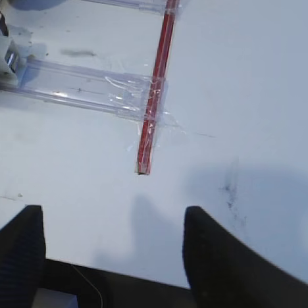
how much do we shift the wrist sideways to center the fingers on the red strip seen at (155,91)
In centimetres, please. Use a full sentence.
Answer: The horizontal offset in the image from the tool tip to the red strip seen at (155,91) is 4 cm to the right.
camera image wise should i go up or down to be aiming at the red strip seen at (155,91)
Use a full sentence.
Answer: In the wrist camera image, pointing straight at the red strip seen at (155,91) requires the gripper to move up.
How much more forward travel do the fingers need to be level with the red strip seen at (155,91) in centimetres? Use a full sentence.
Answer: Along the gripper's pointing direction, the red strip seen at (155,91) lies ahead of the fingertips by 18 cm.
